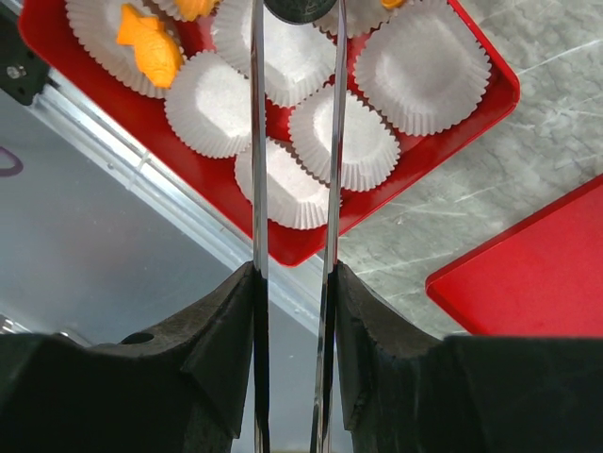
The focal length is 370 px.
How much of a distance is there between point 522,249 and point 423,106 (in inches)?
5.82

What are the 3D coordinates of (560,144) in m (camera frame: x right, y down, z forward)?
(0.175, -0.055, 0.254)

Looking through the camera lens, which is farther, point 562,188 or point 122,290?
point 122,290

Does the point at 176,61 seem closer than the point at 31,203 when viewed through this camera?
Yes

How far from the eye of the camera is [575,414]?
2.9 cm

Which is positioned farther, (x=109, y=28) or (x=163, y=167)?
(x=163, y=167)

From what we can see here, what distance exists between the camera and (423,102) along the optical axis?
0.843ft

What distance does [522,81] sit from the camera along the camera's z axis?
0.24 m

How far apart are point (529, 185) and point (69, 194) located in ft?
1.44

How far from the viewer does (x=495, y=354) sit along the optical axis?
3.2 centimetres

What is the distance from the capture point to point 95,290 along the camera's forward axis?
0.48 meters

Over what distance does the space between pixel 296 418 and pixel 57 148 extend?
1.518 feet

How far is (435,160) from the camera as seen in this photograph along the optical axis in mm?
227

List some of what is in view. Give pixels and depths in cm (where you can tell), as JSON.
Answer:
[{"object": "red box", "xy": [491, 90], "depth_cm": 22.2}, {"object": "paper cups", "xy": [420, 65], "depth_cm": 24.5}, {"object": "black cookie", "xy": [301, 8]}]

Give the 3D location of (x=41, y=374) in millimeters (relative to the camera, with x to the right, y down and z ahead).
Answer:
(-23, 13, 32)

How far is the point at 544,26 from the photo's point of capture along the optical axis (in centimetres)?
22.1

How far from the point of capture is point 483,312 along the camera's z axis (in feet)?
1.15

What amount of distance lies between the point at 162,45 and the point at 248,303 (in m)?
0.24
